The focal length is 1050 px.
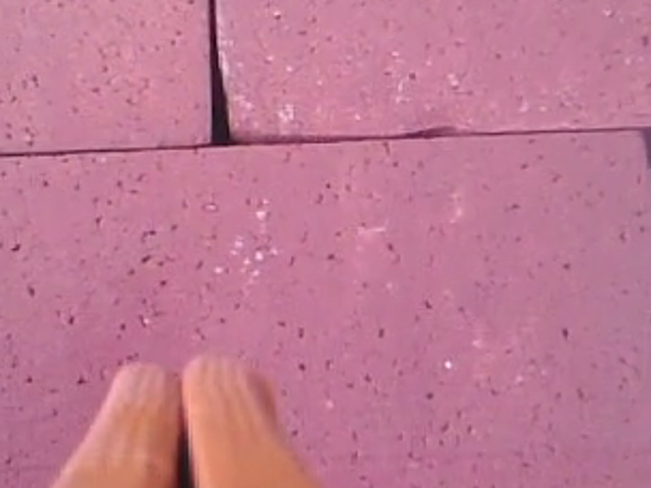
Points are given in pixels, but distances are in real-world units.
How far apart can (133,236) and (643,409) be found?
0.149 m

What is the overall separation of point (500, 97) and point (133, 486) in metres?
0.252

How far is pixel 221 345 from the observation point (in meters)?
0.305

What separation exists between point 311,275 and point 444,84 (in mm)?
71

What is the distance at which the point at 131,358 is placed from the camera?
0.304m

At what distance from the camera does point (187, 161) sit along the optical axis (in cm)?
31.5

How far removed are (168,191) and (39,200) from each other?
0.039 meters

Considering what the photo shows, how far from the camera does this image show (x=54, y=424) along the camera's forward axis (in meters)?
0.299

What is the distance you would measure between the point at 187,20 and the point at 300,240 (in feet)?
0.257

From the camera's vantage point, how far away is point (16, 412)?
29.9 cm

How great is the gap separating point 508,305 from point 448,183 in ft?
0.127

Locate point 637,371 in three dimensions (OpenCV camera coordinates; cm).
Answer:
(8.4, 3.4, 30.9)

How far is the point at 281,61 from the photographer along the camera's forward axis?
0.322 m

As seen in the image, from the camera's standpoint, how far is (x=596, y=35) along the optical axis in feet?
1.072

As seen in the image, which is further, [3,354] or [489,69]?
[489,69]

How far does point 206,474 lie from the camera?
0.092 metres

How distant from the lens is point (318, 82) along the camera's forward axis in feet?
1.055

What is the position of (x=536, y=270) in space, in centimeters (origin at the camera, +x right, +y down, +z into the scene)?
(5.9, 0.7, 31.3)

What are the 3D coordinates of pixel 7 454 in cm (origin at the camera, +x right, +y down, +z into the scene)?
(-9.0, 6.0, 29.7)
